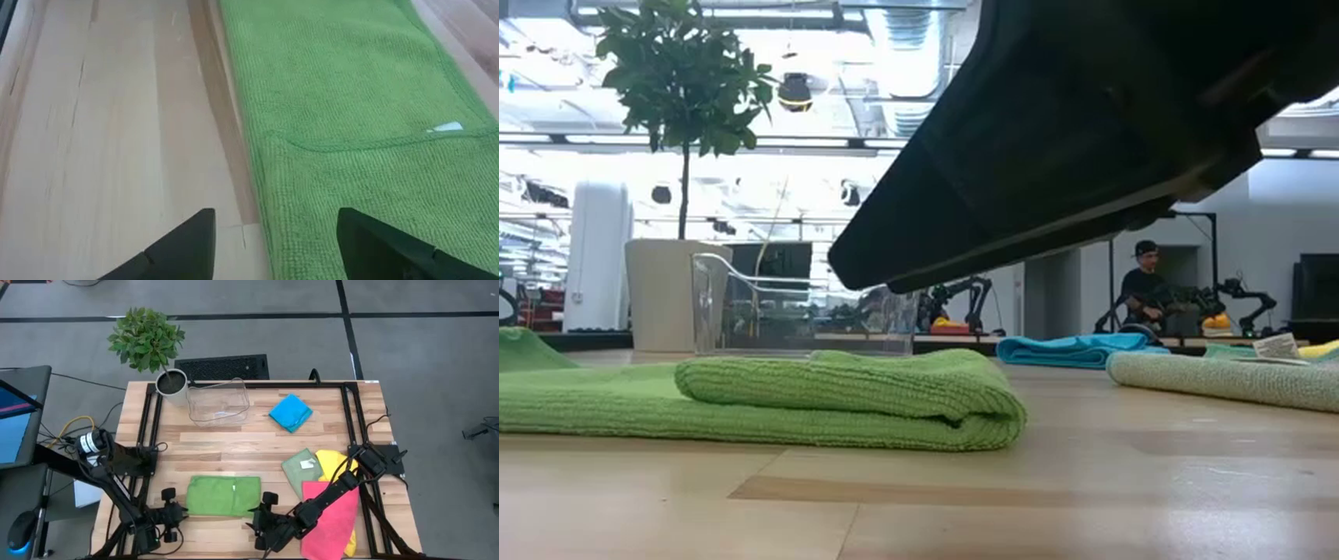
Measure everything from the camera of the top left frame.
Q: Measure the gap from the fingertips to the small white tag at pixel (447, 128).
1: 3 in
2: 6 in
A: 2
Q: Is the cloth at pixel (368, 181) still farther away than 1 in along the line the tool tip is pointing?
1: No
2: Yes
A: 2
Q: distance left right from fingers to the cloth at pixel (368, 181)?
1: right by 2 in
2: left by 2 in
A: 1
